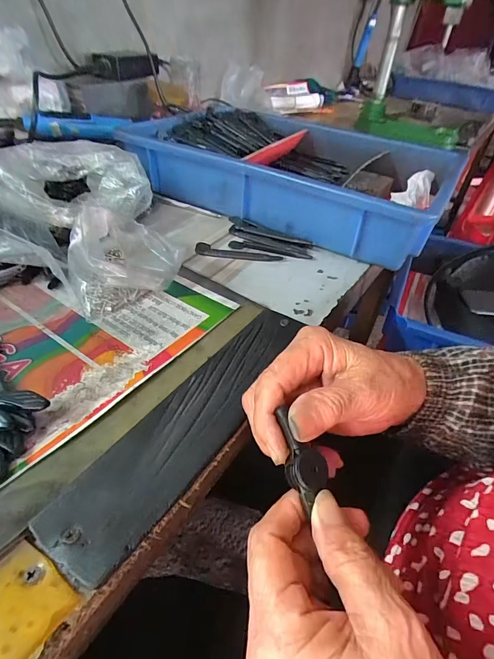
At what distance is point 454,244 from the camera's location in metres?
0.619

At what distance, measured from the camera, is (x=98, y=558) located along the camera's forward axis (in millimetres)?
169

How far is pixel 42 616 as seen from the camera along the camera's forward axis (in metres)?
0.159

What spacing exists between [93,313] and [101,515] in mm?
181

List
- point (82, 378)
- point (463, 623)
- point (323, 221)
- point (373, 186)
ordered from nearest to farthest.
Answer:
1. point (463, 623)
2. point (82, 378)
3. point (323, 221)
4. point (373, 186)

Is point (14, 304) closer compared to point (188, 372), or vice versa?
point (188, 372)

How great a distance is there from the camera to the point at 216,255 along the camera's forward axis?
0.414 m

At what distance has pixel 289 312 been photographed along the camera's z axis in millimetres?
342

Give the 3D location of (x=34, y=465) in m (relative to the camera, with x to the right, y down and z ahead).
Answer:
(-0.122, 0.078, 0.207)

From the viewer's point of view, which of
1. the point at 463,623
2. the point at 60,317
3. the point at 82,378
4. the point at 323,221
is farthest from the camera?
the point at 323,221

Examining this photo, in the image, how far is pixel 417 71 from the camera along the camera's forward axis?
65.85 inches

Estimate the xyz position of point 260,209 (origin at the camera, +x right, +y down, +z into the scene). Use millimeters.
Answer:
(17, -152, 459)

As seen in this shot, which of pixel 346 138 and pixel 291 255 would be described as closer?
pixel 291 255

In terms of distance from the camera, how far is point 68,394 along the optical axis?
249 mm

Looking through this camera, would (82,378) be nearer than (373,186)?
Yes

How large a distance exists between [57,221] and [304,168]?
408mm

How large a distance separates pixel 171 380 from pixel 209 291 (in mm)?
118

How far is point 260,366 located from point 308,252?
0.207 meters

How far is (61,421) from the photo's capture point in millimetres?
232

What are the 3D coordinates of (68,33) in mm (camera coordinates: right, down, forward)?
(-364, -601, 735)

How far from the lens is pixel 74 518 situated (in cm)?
18.0

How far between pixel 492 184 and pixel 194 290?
208.9cm
